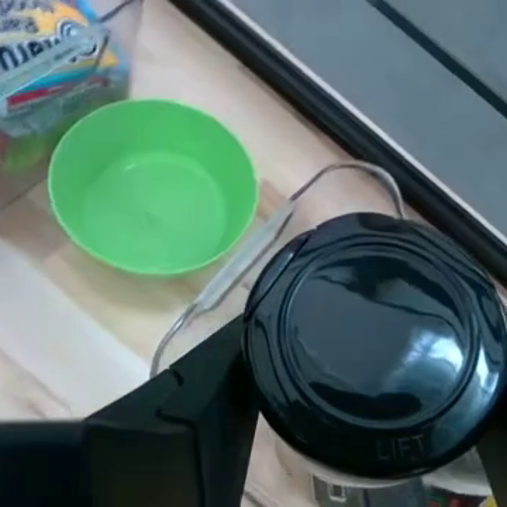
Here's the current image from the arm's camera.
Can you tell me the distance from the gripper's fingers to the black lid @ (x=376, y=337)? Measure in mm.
35 mm
